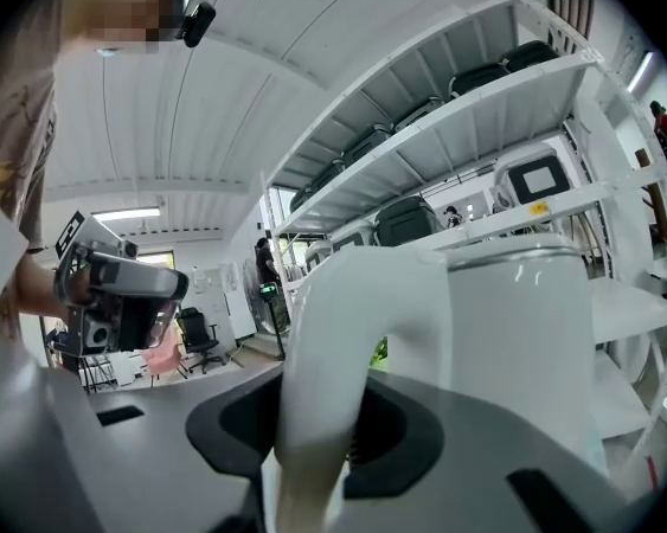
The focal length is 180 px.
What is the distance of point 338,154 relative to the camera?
123.4cm

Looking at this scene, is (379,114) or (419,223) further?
(379,114)

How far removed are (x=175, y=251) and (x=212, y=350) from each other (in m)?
2.298

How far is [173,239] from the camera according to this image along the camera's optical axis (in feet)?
10.271

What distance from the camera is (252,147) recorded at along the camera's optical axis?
6.592ft

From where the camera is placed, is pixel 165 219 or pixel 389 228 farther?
pixel 165 219

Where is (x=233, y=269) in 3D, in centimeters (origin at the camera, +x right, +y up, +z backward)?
(-237.3, -5.5, -389.9)

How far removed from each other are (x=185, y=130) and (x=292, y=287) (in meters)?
2.121

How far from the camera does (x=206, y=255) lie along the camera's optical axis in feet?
11.853

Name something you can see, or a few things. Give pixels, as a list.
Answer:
- thick arched handle (320, 366)

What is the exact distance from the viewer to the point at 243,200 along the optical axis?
9.622 ft

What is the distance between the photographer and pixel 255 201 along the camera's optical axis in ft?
9.532

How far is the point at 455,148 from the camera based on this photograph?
715 mm

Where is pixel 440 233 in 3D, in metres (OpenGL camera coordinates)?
(0.365, 0.113, -0.564)

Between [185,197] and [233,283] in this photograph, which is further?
[233,283]

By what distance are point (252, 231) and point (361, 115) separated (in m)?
4.518

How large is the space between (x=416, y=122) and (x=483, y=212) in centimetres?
646.7

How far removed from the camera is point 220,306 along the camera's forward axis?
3.344 meters
